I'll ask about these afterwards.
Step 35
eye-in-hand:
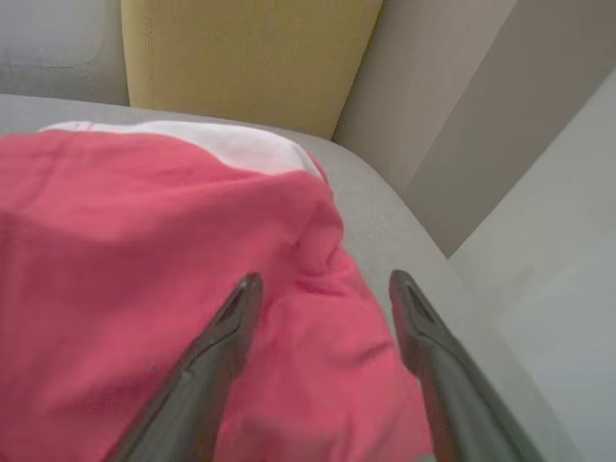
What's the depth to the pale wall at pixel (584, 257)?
Approximately 43.6 cm
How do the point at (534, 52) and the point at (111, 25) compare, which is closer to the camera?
The point at (534, 52)
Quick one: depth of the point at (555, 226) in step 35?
Approximately 47.7 cm
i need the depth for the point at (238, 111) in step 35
Approximately 45.3 cm
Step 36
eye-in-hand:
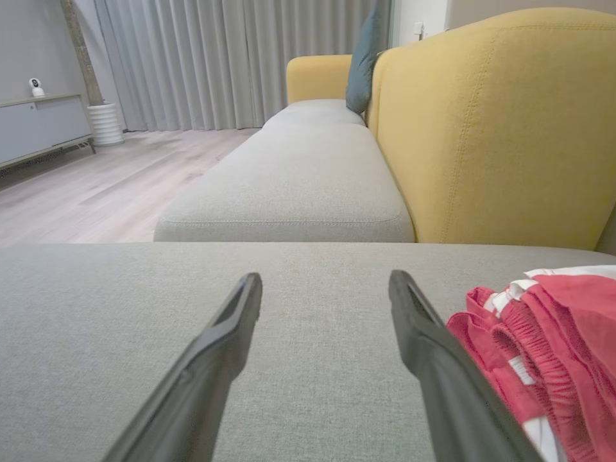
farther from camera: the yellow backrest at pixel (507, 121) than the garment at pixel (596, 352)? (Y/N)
Y
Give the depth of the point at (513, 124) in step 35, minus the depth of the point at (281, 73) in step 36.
-313.2 cm
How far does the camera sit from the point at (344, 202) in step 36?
Approximately 66.3 cm
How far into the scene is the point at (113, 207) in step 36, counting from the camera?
Approximately 170.3 cm
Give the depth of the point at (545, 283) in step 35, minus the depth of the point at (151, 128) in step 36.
-345.4 cm
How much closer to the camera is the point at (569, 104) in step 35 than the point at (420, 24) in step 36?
159.2 cm
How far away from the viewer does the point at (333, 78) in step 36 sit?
Approximately 264.9 cm
